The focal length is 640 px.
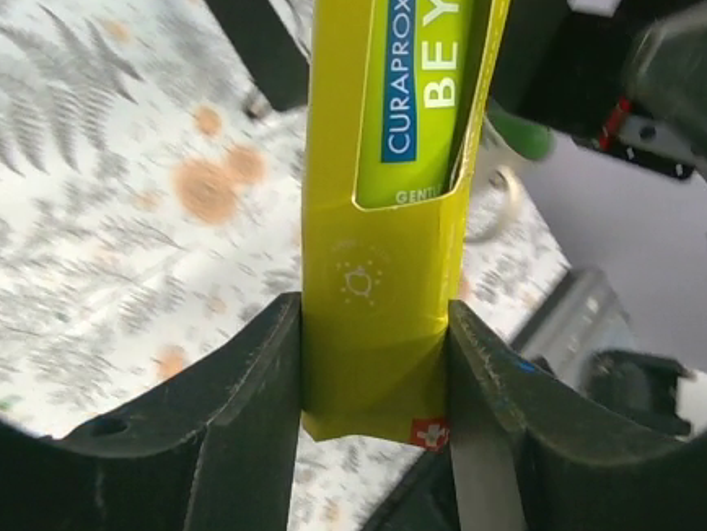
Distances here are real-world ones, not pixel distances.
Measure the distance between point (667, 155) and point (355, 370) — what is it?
150mm

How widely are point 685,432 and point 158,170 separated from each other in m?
0.373

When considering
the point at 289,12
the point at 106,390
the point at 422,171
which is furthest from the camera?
the point at 289,12

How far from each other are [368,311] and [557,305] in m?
0.567

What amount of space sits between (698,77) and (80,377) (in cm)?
30.8

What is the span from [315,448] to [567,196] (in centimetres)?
44.5

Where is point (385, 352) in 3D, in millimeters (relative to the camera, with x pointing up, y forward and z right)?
(-18, 130, 7)

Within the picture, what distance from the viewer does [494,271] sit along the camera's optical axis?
1.984ft

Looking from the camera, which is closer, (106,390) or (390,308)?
(390,308)

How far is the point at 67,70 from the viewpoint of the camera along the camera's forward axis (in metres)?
0.387

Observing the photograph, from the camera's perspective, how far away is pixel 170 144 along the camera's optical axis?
417 millimetres

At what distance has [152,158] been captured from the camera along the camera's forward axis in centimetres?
40.4

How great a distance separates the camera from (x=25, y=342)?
32.3 cm

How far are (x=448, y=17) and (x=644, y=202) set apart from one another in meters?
0.627

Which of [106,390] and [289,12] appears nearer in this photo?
[106,390]

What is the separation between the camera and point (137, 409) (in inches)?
3.32

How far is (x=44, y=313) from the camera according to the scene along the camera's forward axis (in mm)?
334

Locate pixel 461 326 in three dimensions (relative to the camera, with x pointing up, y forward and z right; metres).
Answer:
(-0.012, 0.122, 0.021)

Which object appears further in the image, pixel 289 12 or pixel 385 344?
pixel 289 12

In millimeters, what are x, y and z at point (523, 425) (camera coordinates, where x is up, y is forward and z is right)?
(-19, 76, 20)

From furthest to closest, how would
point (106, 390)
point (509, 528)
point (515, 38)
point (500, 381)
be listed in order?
point (106, 390)
point (515, 38)
point (500, 381)
point (509, 528)

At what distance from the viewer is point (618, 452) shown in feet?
0.130

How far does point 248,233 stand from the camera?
433mm
